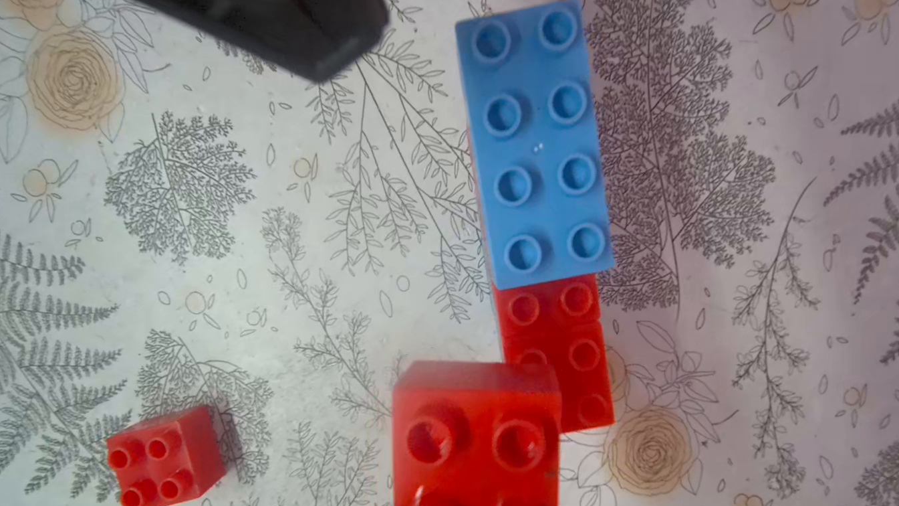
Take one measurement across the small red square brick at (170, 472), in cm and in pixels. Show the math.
Physical size ≈ 3.2 cm
Edges: (155, 420), (179, 503)
Apparent size = √((179 − 155)² + (503 − 420)²) = 86 px
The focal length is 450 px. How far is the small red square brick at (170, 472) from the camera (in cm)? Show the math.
Distance from the camera = focal length × physical size ÷ apparent size = 450 × 3.2 ÷ 86 = 16.7 cm
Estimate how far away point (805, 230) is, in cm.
19.2
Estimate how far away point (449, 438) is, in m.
0.077
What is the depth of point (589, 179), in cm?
11.2
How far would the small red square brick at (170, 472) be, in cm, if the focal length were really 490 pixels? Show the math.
Distance from the camera = focal length × physical size ÷ apparent size = 490 × 3.2 ÷ 86 = 18.2 cm
